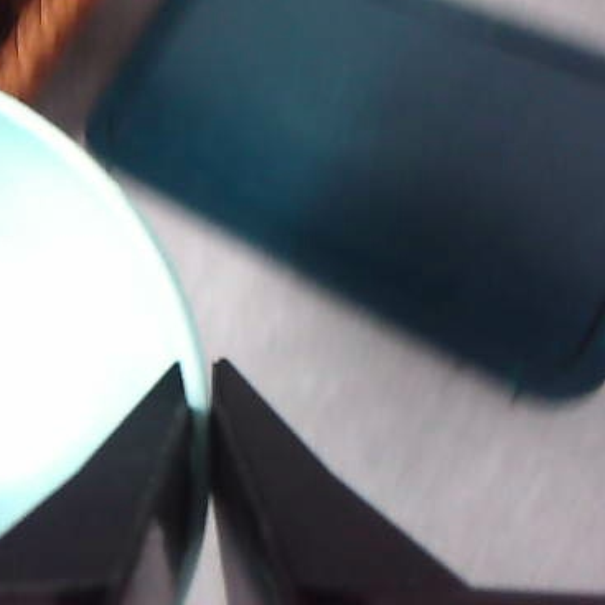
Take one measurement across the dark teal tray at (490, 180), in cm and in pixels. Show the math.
Actual size: about 14.9 cm
Edge pixels: (330, 283), (475, 13)
Size in pixels = sqrt((475 - 330)^2 + (283 - 13)^2) = 306 px
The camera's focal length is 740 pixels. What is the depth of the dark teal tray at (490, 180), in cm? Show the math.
Depth = focal length * actual size / size in pixels = 740 * 14.9 / 306 = 36.0 cm
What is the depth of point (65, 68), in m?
0.407
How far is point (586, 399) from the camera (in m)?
0.306
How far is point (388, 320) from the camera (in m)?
0.328
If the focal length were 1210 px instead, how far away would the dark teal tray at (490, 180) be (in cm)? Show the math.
Depth = focal length * actual size / size in pixels = 1210 * 14.9 / 306 = 58.9 cm
